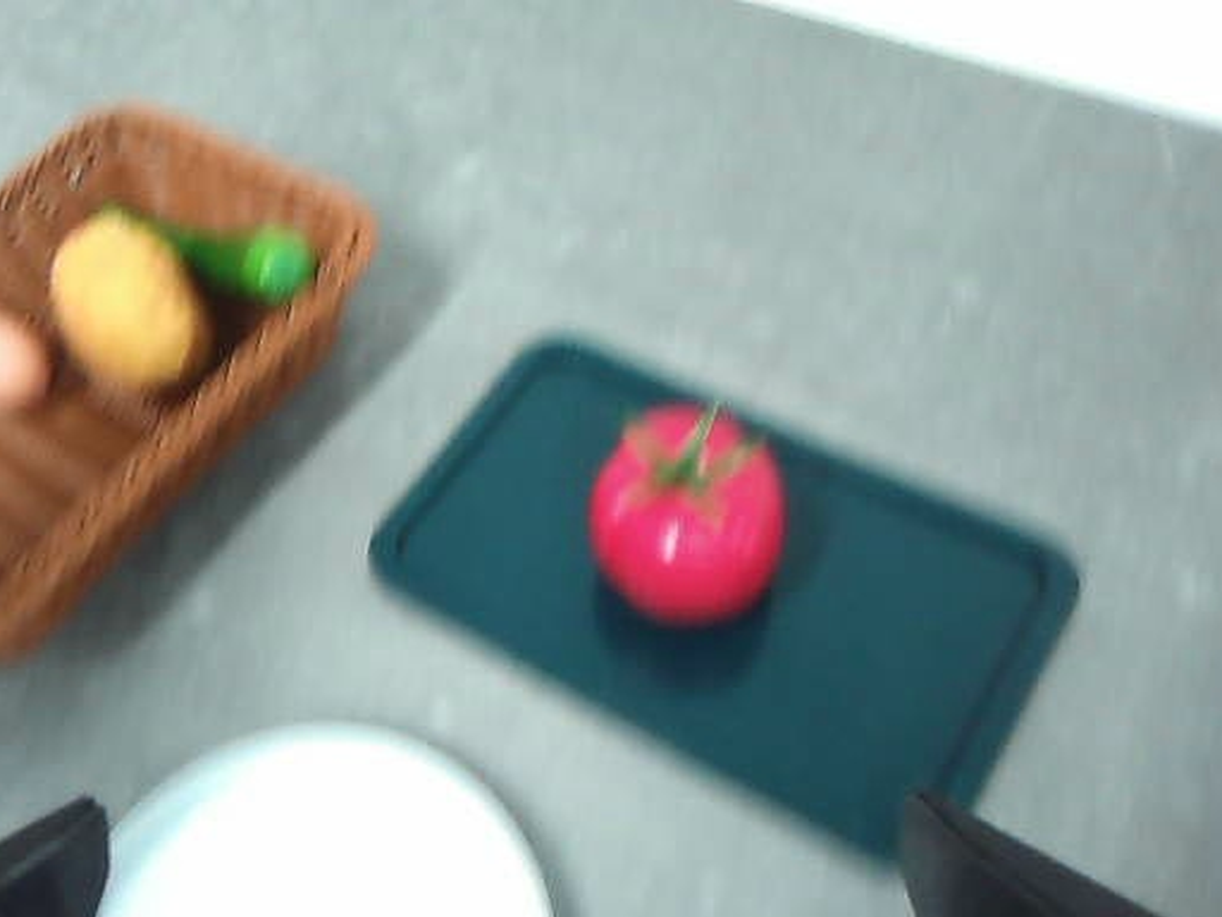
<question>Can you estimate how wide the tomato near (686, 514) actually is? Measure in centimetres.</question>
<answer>The tomato near (686, 514): about 7.4 cm.</answer>
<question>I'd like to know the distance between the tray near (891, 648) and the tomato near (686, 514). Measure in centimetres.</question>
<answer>Around 10.8 cm.</answer>
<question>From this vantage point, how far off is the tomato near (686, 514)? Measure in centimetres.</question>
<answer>Roughly 39.9 cm.</answer>
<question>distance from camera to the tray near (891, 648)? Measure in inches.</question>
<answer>17.1 in from the camera.</answer>
